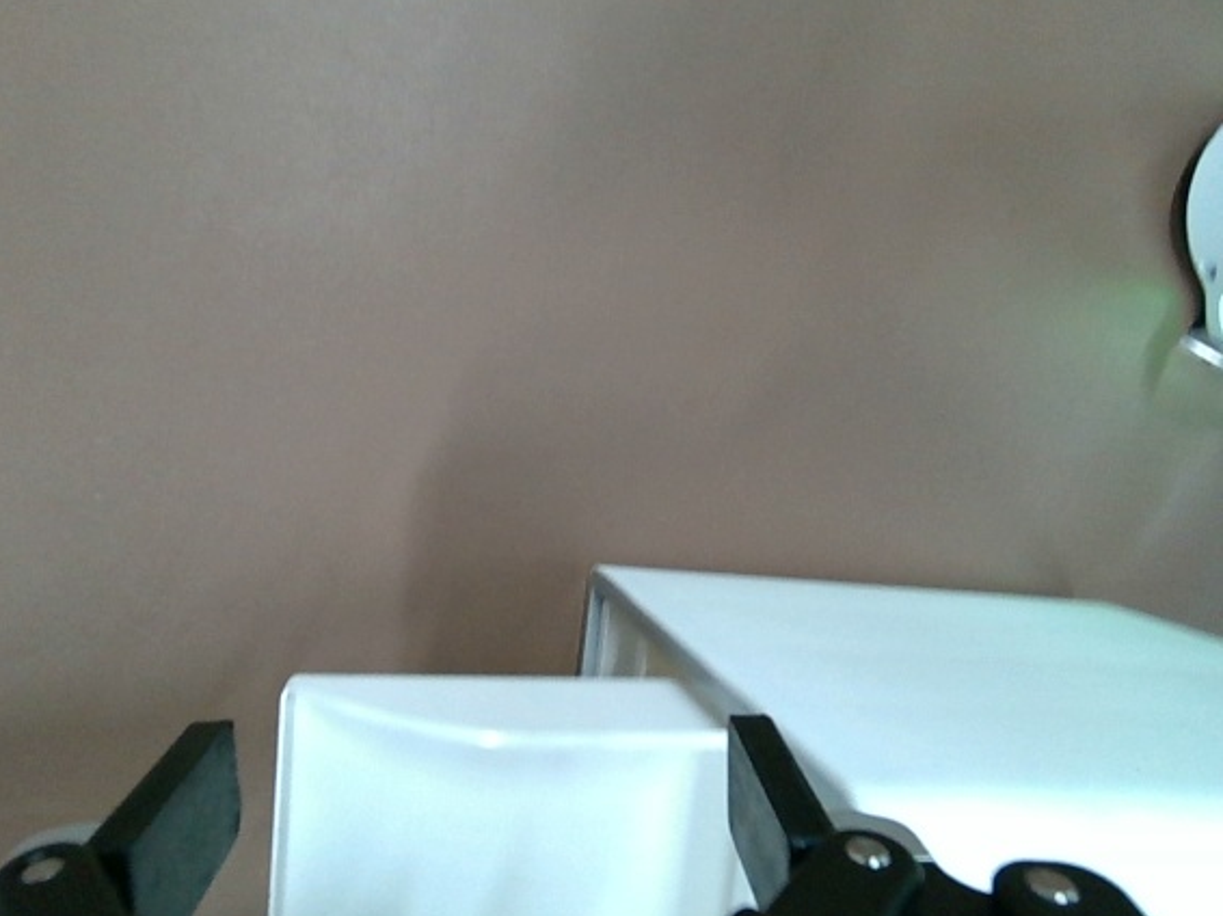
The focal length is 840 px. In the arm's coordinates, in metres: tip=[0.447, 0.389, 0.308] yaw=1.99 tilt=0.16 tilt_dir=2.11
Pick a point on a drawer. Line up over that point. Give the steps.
Drawer: pixel (489, 815)
Where the gripper would land: (423, 483)
Error right in the picture ≈ 0.018 m
Error up in the picture ≈ -0.113 m
Picture right, in the arm's axes = (cos(yaw), sin(yaw)) = (cos(1.99), sin(1.99)) = (-0.407, 0.913)
Picture up, in the arm's axes = (-sin(yaw), cos(yaw)) = (-0.913, -0.407)
Move = error right × picture right + error up × picture up = 0.018 × (-0.407, 0.913) + (-0.113) × (-0.913, -0.407) = (0.096, 0.062) m
New position = tip + move = (0.447, 0.389) + (0.096, 0.062) = (0.543, 0.451) m
Length of the move = √(0.096² + 0.062²) = 0.114 m
Lined up to begin with (within 0.02 m)? 0.114 ≥ 0.02, so no
